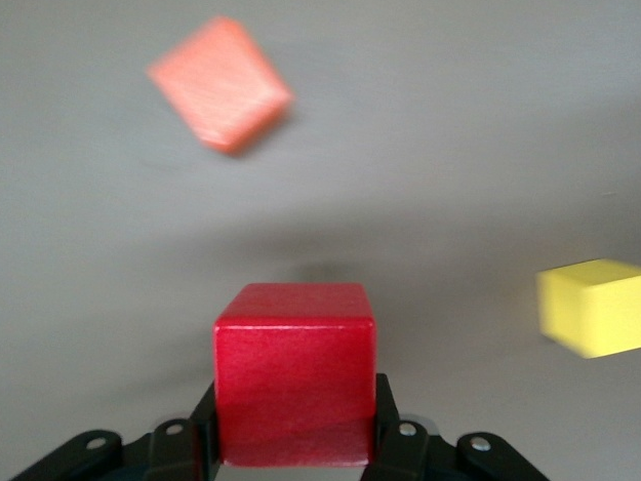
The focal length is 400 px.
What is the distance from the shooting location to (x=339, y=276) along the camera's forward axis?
27.6cm

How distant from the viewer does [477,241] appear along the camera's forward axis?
28.2 centimetres

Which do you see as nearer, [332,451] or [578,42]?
[332,451]

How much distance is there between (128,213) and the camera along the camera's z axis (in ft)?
0.84

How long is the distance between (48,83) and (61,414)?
0.22 metres

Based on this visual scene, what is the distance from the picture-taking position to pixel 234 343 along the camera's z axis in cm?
12.4

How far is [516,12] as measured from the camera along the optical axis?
259mm

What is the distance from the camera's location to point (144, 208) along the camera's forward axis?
0.26 m

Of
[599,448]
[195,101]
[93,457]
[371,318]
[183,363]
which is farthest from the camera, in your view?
[599,448]

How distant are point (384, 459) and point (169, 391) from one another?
22.2 centimetres

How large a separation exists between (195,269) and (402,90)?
0.18m

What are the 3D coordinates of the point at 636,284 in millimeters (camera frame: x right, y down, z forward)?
(201, 28, 248)

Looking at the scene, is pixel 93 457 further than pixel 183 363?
No

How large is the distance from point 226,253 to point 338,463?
16.6cm

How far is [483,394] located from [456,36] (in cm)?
25.9

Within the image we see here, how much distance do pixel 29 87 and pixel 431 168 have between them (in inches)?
10.04

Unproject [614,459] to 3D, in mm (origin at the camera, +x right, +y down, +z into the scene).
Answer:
(245, 183, 324)

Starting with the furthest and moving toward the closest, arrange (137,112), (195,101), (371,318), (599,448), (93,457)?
(599,448) > (137,112) > (195,101) > (371,318) > (93,457)

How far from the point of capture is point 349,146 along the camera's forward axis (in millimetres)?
262

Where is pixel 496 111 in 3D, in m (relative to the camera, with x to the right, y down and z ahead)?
(0.120, -0.088, 0.268)

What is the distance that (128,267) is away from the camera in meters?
0.26

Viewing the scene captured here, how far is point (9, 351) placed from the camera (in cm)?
26.2

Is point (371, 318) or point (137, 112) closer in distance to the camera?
point (371, 318)
